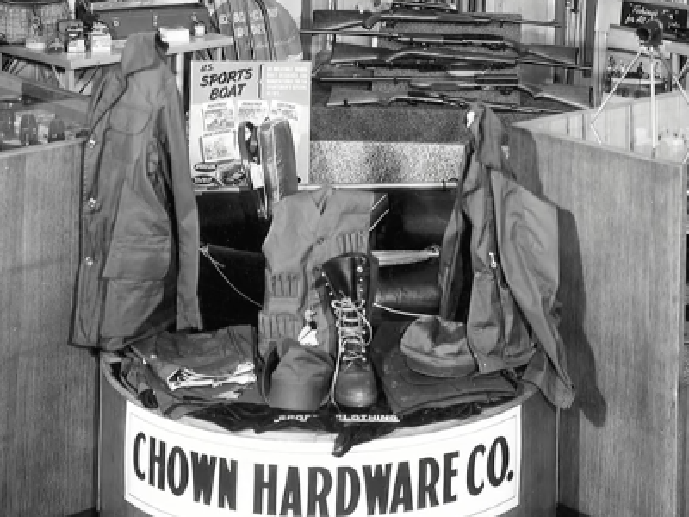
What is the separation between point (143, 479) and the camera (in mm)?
4725

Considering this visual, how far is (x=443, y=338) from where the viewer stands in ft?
15.6

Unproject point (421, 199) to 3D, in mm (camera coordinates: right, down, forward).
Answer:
(252, -196, 5889)

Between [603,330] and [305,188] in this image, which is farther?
[305,188]

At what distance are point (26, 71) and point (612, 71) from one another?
2.82 m

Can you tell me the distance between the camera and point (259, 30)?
8561 mm

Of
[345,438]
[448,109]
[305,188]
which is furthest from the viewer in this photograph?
[448,109]

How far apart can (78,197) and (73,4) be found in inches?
121

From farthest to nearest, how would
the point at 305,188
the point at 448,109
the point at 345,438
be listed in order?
the point at 448,109 → the point at 305,188 → the point at 345,438

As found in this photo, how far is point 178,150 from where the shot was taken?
4.87 meters

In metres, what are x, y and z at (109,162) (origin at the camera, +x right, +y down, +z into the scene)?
(-0.63, -0.26, 4.78)

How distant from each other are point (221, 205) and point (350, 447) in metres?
1.46

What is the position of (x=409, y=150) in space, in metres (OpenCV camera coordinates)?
(0.25, -0.42, 6.90)

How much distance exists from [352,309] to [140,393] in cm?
60

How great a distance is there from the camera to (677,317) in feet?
15.6

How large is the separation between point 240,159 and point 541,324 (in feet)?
5.19

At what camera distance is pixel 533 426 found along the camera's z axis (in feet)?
15.9

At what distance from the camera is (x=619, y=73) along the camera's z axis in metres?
8.49

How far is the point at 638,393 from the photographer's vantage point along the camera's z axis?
4882mm

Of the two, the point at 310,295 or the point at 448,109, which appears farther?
the point at 448,109

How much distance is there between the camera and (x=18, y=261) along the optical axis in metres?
4.74

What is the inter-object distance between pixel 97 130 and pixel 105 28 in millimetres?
2799

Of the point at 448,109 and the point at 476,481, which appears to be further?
the point at 448,109
